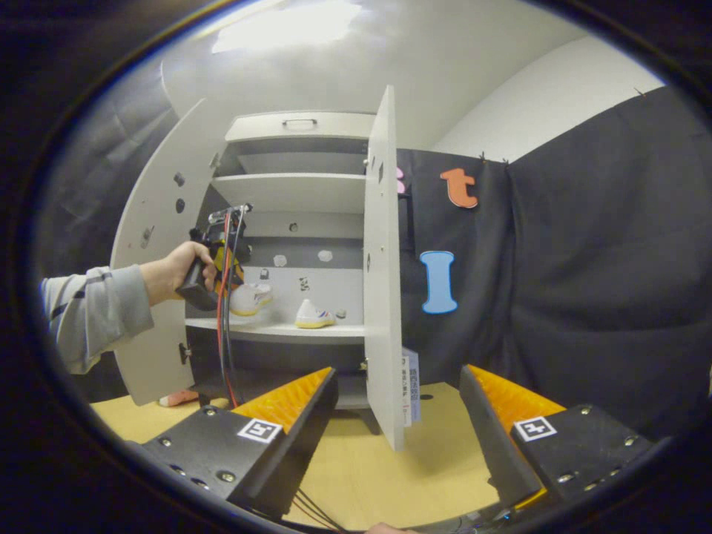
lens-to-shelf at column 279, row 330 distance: 48.4 cm
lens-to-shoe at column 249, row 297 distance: 47.1 cm
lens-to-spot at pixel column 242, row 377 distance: 58.8 cm
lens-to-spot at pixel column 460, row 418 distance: 52.7 cm
